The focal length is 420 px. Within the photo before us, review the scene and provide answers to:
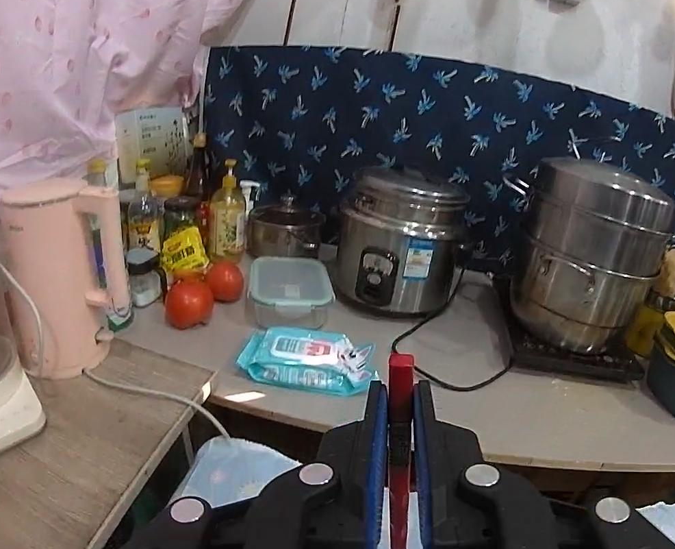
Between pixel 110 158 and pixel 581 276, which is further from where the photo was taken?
pixel 110 158

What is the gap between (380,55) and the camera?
88.2cm

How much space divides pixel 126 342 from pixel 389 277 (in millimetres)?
462

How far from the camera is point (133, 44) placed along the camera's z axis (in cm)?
71.5

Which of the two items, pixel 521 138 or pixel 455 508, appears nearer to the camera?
pixel 455 508

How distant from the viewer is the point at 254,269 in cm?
78.5

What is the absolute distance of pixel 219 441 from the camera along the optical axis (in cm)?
49.7

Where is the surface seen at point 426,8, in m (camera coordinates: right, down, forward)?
(0.203, -0.687, 0.912)

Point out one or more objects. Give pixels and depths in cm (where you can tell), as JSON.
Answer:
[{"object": "red chopstick", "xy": [399, 496]}, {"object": "counter", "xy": [536, 428], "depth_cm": 54.0}]

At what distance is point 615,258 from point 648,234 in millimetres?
74

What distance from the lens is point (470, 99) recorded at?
0.869m

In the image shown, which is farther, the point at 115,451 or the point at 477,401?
the point at 477,401

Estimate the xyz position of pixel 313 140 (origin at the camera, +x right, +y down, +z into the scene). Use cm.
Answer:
(-6.6, -33.3, 101.4)

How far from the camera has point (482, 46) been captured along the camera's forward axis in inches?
36.07

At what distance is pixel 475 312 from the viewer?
0.881 metres

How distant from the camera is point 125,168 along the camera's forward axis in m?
0.859

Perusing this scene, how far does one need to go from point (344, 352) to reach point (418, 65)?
26.26 inches

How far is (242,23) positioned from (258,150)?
386mm
